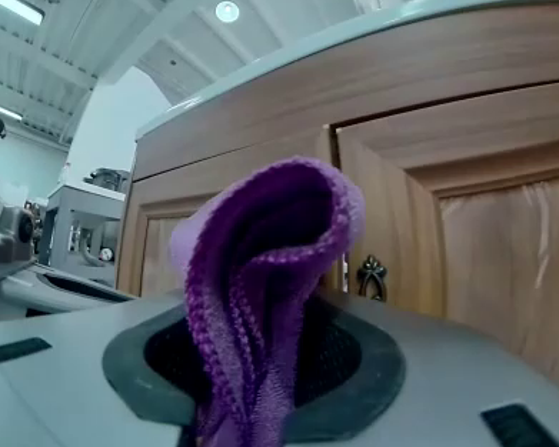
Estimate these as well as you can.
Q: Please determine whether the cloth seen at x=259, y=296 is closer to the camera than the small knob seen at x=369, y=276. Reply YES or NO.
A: YES
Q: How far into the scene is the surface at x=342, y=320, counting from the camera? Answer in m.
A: 0.079 metres or so.
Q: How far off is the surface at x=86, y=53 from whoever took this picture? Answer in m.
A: Looks like 1.660 metres.
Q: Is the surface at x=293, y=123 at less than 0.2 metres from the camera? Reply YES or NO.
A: YES
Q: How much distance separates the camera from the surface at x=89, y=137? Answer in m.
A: It's roughly 2.101 metres from the lens.
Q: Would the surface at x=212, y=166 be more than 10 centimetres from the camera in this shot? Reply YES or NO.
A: YES
